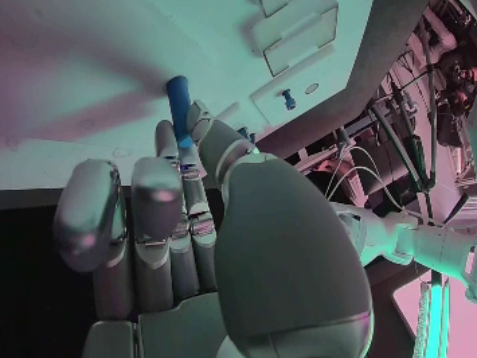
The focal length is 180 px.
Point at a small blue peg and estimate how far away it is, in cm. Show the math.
Location: (176, 93)
Edges: (175, 77), (185, 146)
Span in the image = √((185 − 175)² + (146 − 77)²) = 70 px
Actual span ≈ 4.7 cm
Depth = focal length × actual span / span in the image = 180 × 4.7 / 70 = 12.1 cm
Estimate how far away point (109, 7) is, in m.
0.06
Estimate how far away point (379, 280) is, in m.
2.11
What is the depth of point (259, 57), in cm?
15.4
